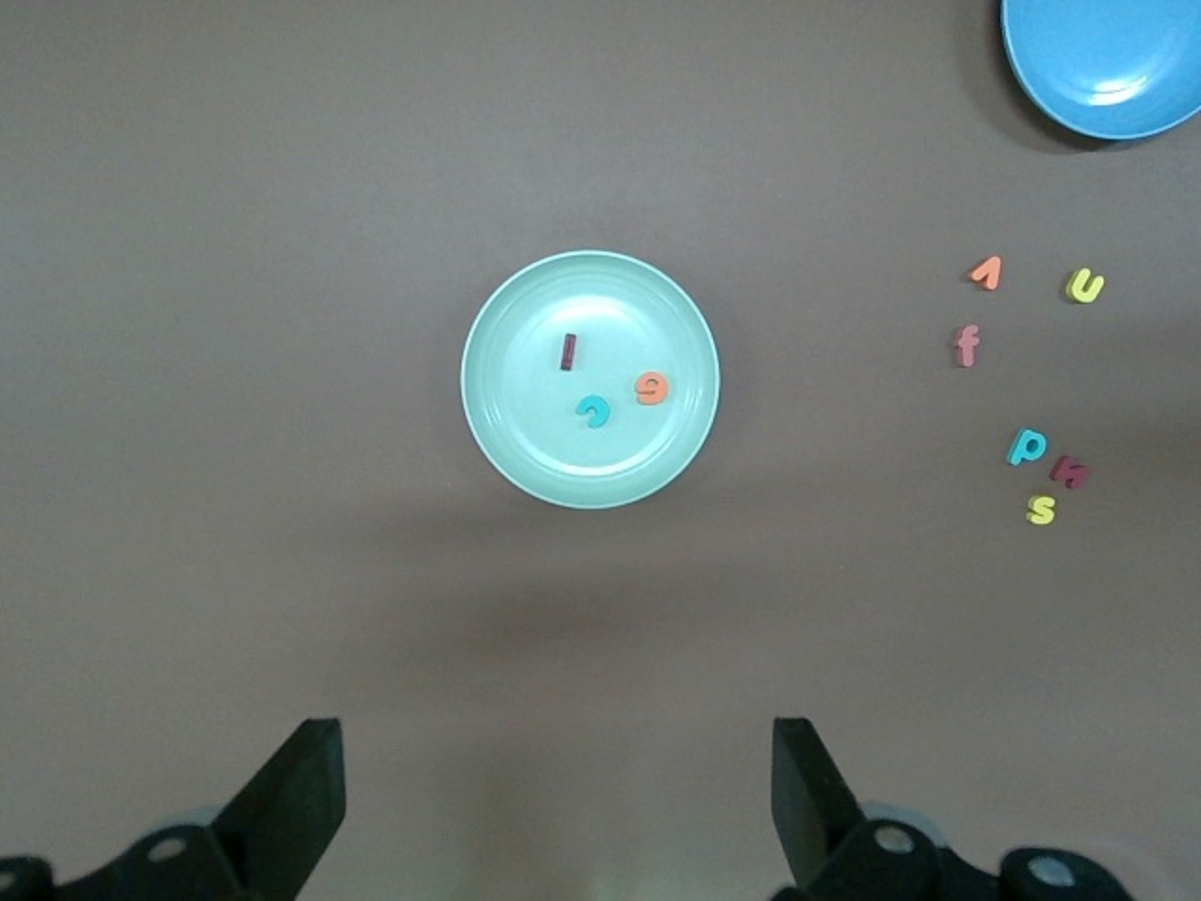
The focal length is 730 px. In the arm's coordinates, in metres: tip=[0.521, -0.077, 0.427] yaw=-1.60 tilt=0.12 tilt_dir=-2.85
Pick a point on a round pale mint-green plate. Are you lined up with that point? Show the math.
Round pale mint-green plate: pixel (635, 323)
Where the gripper would land: (572, 429)
Gap right in the picture ≈ 0.052 m
Gap up in the picture ≈ 0.082 m
Picture right, in the arm's axes = (cos(yaw), sin(yaw)) = (cos(-1.60), sin(-1.60)) = (-0.029, -1.000)
Picture up, in the arm's axes = (-sin(yaw), cos(yaw)) = (1.000, -0.029)
Move = gap right × picture right + gap up × picture up = 0.052 × (-0.029, -1.000) + 0.082 × (1.000, -0.029) = (0.080, -0.054) m
New position = tip + move = (0.521, -0.077) + (0.080, -0.054) = (0.601, -0.131) m
Length of the move = √(0.080² + (-0.054)²) = 0.097 m
Lined up (within 0.02 m)? 0.097 ≥ 0.02, so no
